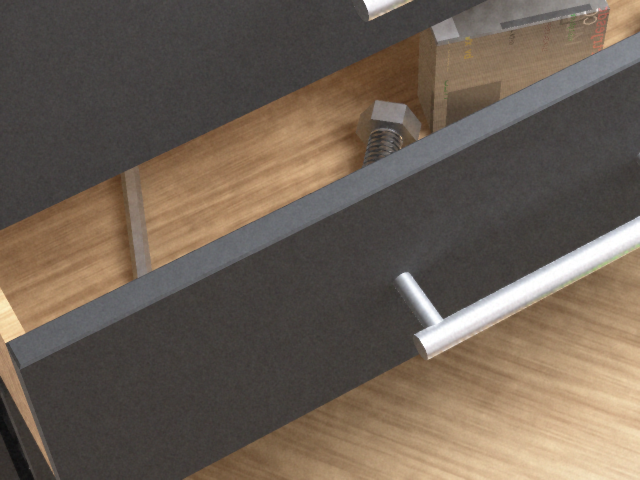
Which is further into the scene, the point at (621, 13) or the point at (223, 380)?
The point at (621, 13)
Which is further into the scene, the point at (201, 392) or the box at pixel (502, 52)?
The box at pixel (502, 52)
Which is further into the scene, the point at (317, 307) or the point at (43, 222)?
The point at (43, 222)
Which is further into the scene, the point at (20, 366) or the point at (284, 104)?
The point at (284, 104)
For the log: distance between the point at (223, 380) and the box at pixel (502, 52)? Measure in centimeters. Round it.
~20 cm
